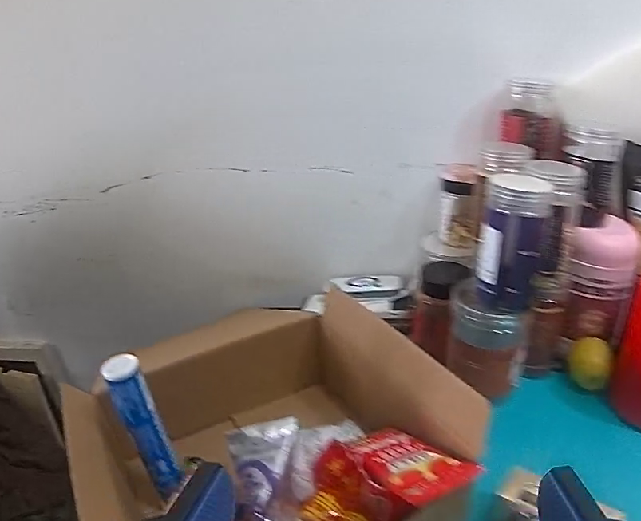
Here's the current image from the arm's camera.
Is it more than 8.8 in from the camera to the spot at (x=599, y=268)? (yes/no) yes
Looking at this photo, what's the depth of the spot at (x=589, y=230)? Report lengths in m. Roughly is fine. That's 0.46 m.
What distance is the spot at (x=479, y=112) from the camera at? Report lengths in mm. Roughly 549 mm from the viewpoint.
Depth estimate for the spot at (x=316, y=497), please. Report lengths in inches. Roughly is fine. Maybe 13 in.
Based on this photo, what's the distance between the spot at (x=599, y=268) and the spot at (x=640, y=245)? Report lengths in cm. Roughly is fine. Looks like 7 cm.
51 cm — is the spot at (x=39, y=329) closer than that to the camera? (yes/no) no
